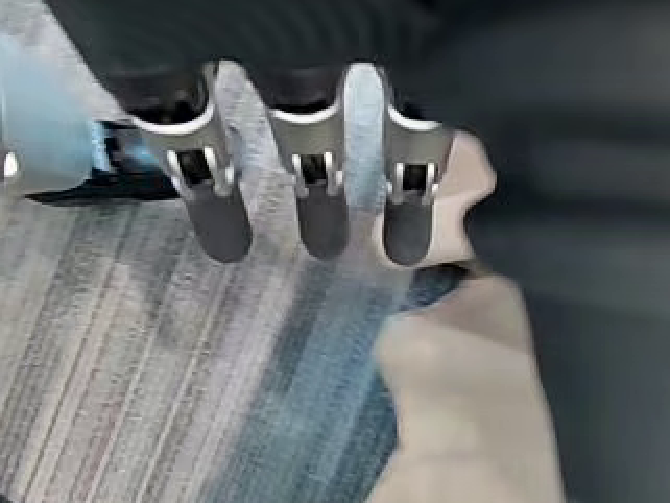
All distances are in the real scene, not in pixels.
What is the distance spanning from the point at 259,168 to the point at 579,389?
522mm

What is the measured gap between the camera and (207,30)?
80 millimetres

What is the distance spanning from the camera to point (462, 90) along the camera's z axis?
0.212ft

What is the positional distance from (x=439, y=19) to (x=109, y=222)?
534 mm

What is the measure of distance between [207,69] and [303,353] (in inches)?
18.69

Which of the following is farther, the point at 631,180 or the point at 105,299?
the point at 105,299

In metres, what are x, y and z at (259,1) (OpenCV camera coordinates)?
(-0.008, -0.028, 0.074)

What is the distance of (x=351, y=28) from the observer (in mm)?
74

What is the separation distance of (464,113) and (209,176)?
9.9 centimetres

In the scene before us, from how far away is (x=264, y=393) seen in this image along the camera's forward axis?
572mm

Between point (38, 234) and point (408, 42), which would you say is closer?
point (408, 42)

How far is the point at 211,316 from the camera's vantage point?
1.863 ft

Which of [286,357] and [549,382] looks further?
[286,357]

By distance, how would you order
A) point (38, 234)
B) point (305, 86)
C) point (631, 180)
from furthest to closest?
point (38, 234) → point (305, 86) → point (631, 180)

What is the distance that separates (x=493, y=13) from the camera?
0.058 m

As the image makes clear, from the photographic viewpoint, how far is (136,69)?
9.1cm

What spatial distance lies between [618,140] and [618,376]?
25 mm

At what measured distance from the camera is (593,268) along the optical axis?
6.0 cm

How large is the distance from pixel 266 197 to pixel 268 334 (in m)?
0.124

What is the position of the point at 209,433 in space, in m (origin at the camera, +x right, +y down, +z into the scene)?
(-0.113, 0.166, 0.569)

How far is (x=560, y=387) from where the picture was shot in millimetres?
71

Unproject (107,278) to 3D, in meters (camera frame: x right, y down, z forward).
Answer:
(-0.196, 0.025, 0.560)

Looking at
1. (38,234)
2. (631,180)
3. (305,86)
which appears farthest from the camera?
(38,234)
